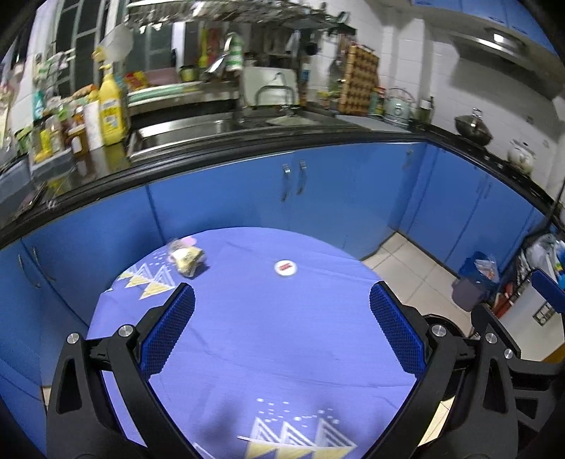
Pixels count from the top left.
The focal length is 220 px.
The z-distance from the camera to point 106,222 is 13.8 in.
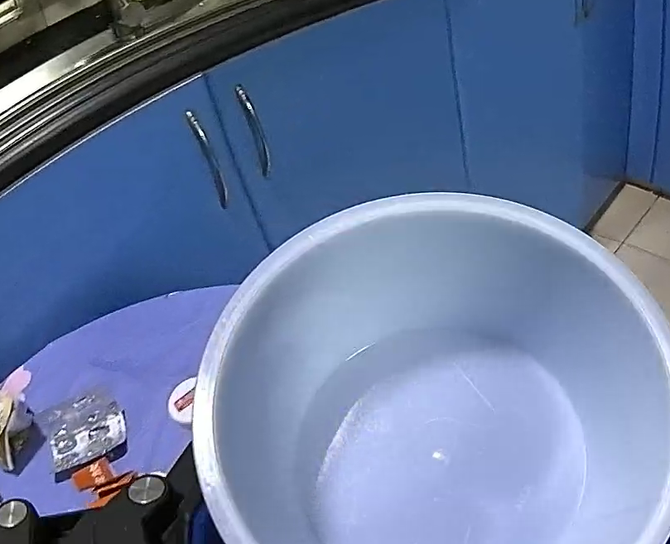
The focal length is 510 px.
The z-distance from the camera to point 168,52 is 17.9 in.
